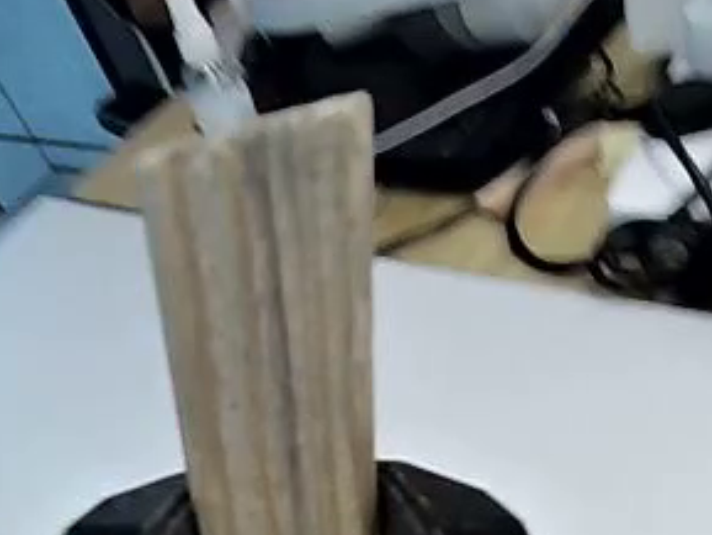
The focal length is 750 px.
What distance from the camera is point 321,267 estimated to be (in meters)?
0.083

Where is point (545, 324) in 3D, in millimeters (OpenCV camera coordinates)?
(95, 30, 389)

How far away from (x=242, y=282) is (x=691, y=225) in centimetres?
34.1

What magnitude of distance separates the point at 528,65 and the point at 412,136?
0.274ft

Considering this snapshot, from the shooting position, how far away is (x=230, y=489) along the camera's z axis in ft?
0.282

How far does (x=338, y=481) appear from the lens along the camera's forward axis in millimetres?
88

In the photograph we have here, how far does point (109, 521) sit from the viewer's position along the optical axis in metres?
0.076

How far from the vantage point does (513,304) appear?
0.407 m

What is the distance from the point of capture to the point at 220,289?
3.28 inches

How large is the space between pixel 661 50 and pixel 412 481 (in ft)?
1.565

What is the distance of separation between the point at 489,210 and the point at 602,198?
0.064 meters

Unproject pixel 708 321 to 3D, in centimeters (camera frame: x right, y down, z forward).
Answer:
(16.0, 2.7, 36.0)

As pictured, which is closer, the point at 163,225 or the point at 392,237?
the point at 163,225

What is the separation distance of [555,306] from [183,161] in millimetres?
338

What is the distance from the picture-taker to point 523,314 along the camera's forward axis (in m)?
0.398

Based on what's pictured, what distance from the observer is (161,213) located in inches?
3.27

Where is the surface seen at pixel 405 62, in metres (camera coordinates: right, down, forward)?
(0.034, -0.145, 0.606)

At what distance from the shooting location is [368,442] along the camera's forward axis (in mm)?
90

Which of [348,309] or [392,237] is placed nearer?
[348,309]

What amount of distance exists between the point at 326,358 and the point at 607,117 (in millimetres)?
467
